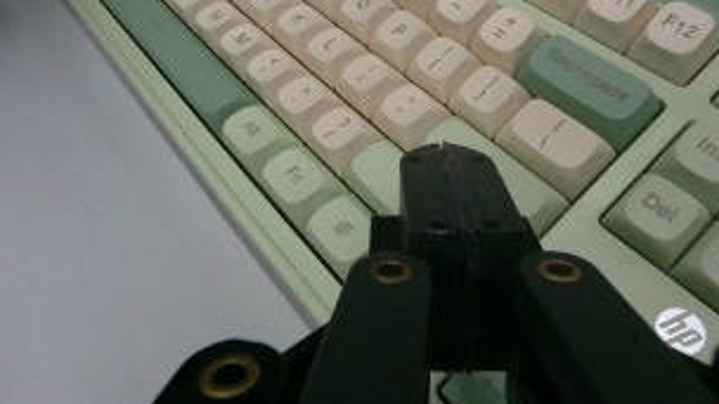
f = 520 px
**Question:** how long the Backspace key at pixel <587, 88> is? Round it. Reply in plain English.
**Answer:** Roughly 4 cm at its longest.

